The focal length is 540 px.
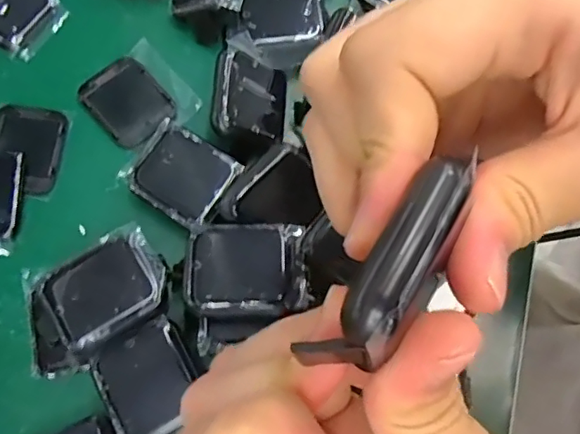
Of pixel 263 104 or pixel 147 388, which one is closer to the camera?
pixel 147 388

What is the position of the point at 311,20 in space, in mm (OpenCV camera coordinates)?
(10, -93, 253)

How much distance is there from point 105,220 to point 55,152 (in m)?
0.039

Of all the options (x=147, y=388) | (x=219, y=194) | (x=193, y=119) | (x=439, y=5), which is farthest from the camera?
(x=193, y=119)

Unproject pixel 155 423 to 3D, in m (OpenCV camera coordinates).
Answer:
(-0.049, 0.076, 0.200)

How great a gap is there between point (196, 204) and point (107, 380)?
0.076 meters

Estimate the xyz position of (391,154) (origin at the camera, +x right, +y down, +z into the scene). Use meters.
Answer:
(0.020, -0.012, 0.108)

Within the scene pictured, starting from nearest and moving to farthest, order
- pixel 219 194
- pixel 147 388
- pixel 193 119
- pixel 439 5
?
pixel 439 5, pixel 147 388, pixel 219 194, pixel 193 119

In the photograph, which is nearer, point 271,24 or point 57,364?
point 57,364

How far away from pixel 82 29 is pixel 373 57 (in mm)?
203

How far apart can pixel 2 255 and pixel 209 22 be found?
13.9cm

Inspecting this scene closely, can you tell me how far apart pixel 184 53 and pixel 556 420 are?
0.968ft

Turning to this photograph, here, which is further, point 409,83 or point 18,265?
point 18,265

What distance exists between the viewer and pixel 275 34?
0.815ft

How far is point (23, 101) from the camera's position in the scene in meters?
0.247

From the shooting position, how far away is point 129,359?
0.204m

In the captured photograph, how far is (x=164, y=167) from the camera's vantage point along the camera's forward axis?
0.227m

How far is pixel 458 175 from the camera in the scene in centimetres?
10.8

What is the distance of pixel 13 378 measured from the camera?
0.719ft

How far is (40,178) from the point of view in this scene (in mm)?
237

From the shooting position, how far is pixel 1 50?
253 mm

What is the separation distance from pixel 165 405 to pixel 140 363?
18 millimetres

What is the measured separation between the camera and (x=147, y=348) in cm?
20.6
